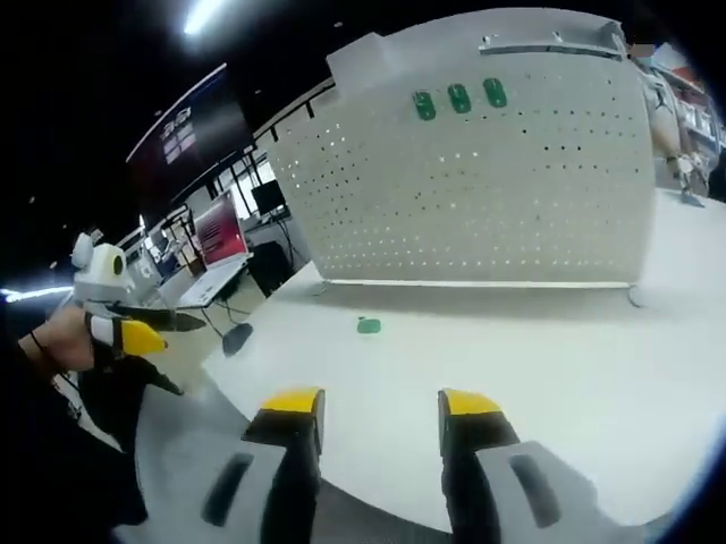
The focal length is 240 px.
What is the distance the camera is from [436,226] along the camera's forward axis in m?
0.384

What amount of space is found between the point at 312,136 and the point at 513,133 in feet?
1.124

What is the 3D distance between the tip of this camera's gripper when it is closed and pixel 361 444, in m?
0.175

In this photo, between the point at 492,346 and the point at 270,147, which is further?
the point at 270,147

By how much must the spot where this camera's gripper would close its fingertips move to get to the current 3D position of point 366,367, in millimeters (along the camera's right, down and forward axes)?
(-27, 76, 210)

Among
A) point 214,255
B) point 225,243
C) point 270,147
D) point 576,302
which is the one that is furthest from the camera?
point 214,255

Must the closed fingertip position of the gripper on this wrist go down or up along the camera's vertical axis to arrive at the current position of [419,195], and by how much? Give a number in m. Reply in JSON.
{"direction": "up", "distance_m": 0.189}

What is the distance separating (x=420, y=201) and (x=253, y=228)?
2.889m

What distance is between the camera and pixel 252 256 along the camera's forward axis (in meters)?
0.723

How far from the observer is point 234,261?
0.754m

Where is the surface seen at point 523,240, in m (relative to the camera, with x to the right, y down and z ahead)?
(0.226, -0.059, 0.321)

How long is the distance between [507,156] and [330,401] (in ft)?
1.375

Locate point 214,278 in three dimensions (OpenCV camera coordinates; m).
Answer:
(-0.571, -0.003, 0.702)

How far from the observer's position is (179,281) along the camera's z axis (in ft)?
10.812

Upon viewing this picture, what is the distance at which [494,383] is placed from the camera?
24.4cm

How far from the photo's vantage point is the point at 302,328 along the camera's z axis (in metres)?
0.482

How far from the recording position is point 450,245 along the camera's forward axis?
1.284 feet

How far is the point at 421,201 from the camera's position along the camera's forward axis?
0.370 meters

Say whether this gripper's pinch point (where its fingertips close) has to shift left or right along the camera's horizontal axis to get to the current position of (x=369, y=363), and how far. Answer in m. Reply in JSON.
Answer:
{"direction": "left", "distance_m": 0.024}

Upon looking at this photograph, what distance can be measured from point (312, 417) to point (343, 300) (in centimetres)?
45.1

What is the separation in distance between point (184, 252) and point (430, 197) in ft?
16.513

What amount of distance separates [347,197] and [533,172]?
1.060 feet

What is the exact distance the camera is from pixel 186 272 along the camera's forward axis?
347.2 cm

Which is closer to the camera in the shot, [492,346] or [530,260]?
[492,346]

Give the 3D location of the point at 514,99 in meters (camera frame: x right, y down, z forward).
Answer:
(0.178, -0.235, 0.208)

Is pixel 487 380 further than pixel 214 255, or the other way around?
pixel 214 255

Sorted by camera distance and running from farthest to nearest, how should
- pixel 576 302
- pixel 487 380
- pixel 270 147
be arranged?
pixel 270 147, pixel 576 302, pixel 487 380
